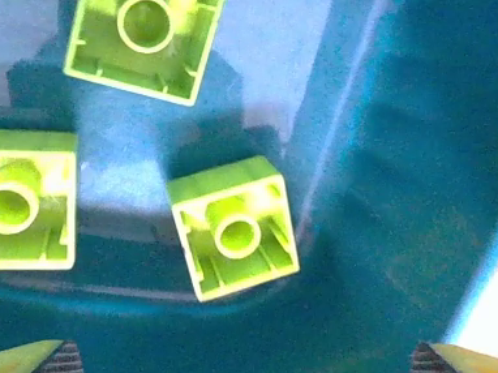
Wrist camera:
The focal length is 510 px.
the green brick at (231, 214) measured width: 3.1 centimeters
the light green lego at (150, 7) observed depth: 11.9 centimeters
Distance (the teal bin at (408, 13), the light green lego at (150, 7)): 7.7 centimeters
